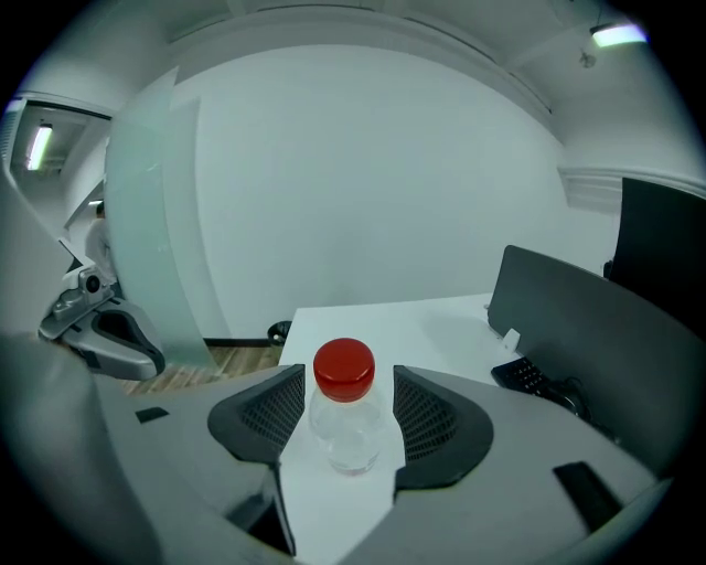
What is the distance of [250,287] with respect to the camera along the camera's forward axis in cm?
116.8

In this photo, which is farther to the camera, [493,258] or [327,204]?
[493,258]

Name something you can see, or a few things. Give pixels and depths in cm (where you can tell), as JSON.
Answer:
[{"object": "monitor", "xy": [666, 256]}, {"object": "bottle", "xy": [344, 370], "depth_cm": 9.0}, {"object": "counter", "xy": [386, 321], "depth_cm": 48.9}, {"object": "keyboard", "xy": [530, 379]}]

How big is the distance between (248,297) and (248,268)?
0.24 m

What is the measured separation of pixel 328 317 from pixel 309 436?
13.48 inches

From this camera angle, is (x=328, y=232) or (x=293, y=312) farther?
(x=293, y=312)

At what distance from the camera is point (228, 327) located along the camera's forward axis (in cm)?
126.4

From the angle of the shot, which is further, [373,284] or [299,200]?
[373,284]

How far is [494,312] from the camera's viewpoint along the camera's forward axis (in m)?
0.39

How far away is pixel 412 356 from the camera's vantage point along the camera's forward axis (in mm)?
355

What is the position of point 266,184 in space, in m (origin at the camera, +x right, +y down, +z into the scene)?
(-0.567, -0.655, 0.937)

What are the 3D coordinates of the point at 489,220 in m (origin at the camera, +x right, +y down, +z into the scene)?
(1.223, -0.568, 1.187)

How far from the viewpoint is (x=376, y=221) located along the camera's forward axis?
111.7cm

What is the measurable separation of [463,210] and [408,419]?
153.0 cm

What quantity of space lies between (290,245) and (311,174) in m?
0.49

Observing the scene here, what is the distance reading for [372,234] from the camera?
3.759 feet

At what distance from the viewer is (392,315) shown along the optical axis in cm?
52.1

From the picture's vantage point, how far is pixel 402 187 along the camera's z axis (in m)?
1.05
